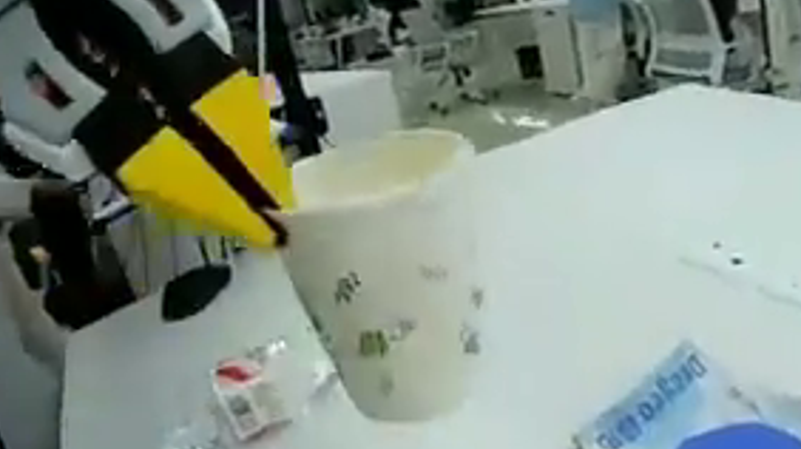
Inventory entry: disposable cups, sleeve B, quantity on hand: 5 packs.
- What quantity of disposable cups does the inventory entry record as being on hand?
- 5 packs
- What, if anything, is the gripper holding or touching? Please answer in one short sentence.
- The yellow and black gripper appears to be touching the rim of the cup.
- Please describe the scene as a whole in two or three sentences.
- A yellow and black gripper is positioned at the rim of a pale, patterned cup standing on a white table. A small red and white packet and a blue and white printed item also lie on the table. In the background, there is a room with office chairs and desks.
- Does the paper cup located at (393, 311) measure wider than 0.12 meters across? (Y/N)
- N
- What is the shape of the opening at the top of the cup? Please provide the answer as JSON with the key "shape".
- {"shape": "round"}
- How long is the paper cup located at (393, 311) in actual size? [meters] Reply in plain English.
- The actual length of the paper cup located at (393, 311) is close to 0.09 meters.
